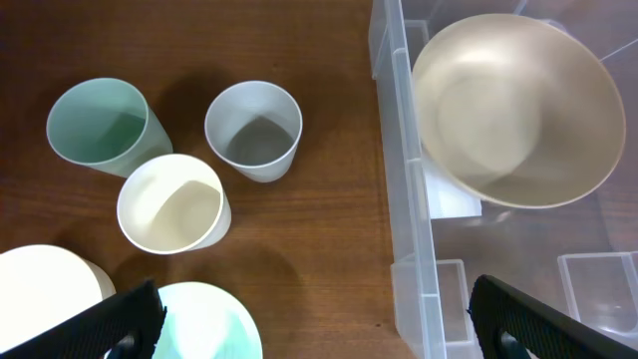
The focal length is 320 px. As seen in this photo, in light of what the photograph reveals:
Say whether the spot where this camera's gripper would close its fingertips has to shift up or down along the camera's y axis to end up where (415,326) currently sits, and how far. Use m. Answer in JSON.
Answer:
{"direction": "down", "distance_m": 0.058}

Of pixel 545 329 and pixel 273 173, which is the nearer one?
pixel 545 329

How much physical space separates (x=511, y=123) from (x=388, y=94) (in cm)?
14.6

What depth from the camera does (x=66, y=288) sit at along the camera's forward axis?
297mm

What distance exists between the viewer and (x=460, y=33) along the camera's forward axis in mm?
325

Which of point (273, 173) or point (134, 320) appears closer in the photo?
point (134, 320)

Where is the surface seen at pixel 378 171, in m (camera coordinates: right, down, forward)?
(0.061, -0.010, 0.344)

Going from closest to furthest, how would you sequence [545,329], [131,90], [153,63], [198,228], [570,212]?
[545,329] → [131,90] → [198,228] → [570,212] → [153,63]

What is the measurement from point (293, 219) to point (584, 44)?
39.4 cm

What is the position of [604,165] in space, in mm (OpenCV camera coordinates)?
(250, -14, 281)

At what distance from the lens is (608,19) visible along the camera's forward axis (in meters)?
0.348

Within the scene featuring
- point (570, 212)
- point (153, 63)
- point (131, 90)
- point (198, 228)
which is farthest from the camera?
point (153, 63)

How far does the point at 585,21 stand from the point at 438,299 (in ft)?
1.306

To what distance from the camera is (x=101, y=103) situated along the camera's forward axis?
283 mm

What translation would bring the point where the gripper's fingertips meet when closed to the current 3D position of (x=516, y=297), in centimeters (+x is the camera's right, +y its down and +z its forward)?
(4.8, -0.6, -1.9)

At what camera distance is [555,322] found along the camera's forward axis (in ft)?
0.213

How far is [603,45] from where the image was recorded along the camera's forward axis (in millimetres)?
354

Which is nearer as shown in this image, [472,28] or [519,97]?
[472,28]

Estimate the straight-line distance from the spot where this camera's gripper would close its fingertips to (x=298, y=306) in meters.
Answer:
0.226

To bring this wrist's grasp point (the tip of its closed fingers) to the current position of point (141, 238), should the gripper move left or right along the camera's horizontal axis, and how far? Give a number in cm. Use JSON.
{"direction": "left", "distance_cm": 13.3}

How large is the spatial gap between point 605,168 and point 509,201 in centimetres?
8.0

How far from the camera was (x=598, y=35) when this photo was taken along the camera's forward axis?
0.359 meters

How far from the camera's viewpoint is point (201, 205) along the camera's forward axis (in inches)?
12.51

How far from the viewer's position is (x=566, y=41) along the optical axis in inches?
12.67

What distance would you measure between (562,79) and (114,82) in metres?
0.427

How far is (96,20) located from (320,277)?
15.42 inches

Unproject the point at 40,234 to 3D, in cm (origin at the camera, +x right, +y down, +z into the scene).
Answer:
(-27.1, 5.2, 30.9)
